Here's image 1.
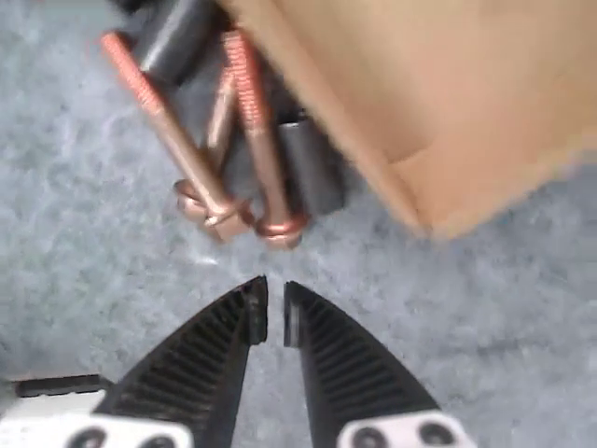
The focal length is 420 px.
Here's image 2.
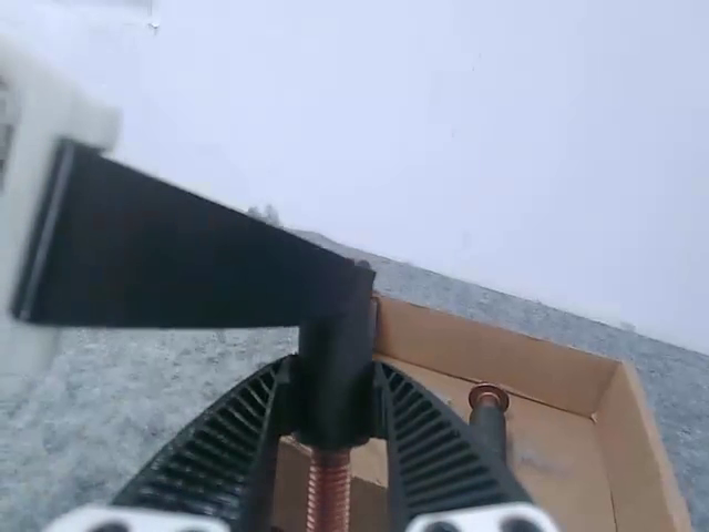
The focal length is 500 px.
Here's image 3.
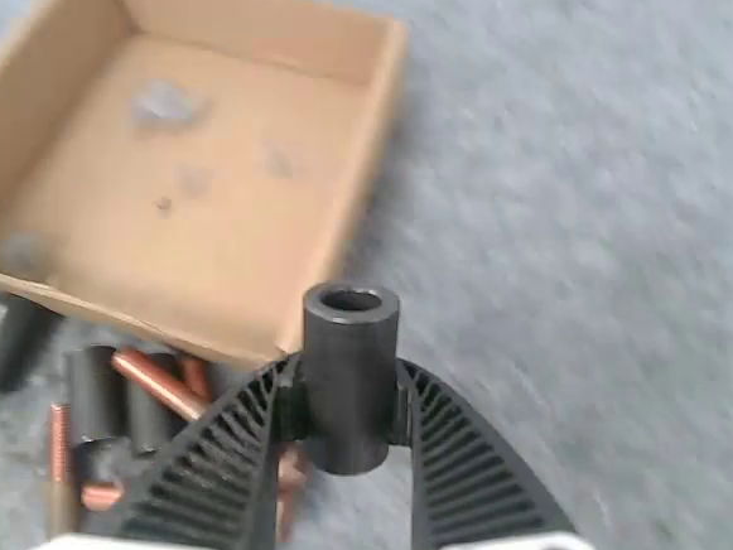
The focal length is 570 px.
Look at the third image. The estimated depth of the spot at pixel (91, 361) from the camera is 217 mm.
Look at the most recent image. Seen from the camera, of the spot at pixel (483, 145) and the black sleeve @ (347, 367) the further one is the spot at pixel (483, 145).
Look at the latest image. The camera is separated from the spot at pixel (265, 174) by 274 mm.
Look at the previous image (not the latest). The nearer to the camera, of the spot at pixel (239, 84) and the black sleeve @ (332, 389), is the black sleeve @ (332, 389).
